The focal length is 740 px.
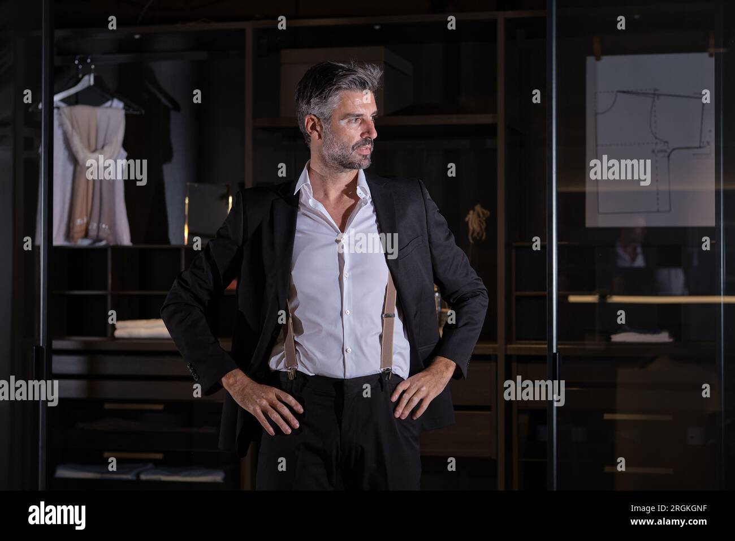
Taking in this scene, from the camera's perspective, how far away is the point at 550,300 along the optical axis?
2.82m

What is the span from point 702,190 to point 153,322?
2.60 meters

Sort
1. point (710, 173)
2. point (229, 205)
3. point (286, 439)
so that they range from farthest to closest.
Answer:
1. point (229, 205)
2. point (710, 173)
3. point (286, 439)

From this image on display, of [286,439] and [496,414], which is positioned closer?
[286,439]

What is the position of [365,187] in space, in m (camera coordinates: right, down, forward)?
(-0.01, -0.25, 2.26)

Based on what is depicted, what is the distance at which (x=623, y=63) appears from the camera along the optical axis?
3.38 meters

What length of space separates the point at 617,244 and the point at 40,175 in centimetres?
251

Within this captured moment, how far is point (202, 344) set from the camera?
2.16 metres

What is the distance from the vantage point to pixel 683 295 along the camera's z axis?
129 inches

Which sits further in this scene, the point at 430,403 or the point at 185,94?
the point at 185,94

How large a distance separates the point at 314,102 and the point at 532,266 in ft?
6.04

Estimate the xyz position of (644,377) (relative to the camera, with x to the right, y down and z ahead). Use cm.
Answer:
(122, 47, 326)

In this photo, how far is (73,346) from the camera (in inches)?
143

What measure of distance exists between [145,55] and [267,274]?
2.21 meters

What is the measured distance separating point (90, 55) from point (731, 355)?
334cm

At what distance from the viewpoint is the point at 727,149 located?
282 centimetres

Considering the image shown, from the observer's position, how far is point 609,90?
3.40 meters

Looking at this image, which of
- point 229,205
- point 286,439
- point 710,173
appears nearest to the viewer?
point 286,439

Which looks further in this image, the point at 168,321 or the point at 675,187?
the point at 675,187

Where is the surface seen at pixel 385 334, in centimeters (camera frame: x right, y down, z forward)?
(5, 19, 213)

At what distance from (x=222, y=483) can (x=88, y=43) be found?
2281mm

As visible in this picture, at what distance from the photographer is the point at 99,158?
368 cm

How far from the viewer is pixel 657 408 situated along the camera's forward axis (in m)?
3.20
